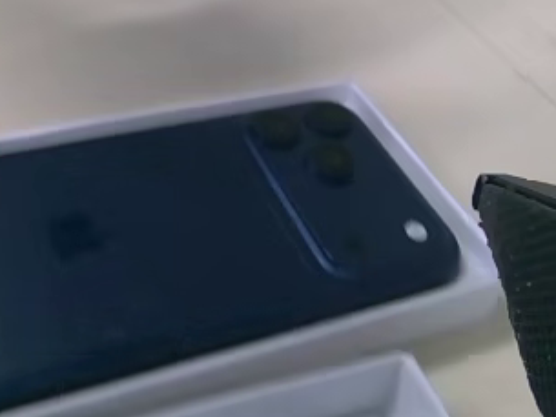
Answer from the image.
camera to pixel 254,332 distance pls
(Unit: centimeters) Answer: I'd estimate 19 cm.
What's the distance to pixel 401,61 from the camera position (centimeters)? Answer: About 31 cm from the camera.
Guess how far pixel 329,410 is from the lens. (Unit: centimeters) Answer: It's roughly 19 cm from the lens.
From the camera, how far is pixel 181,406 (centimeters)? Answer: Maybe 18 cm.
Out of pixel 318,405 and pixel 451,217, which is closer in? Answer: Pixel 318,405 is closer to the camera.
